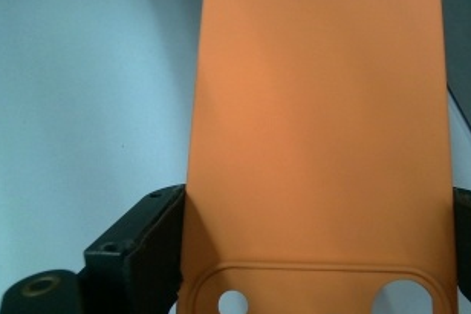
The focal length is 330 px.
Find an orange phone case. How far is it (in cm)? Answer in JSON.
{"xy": [320, 219], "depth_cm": 7.8}
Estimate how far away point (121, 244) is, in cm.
6.1
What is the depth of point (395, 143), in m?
0.081
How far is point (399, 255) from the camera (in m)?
0.076
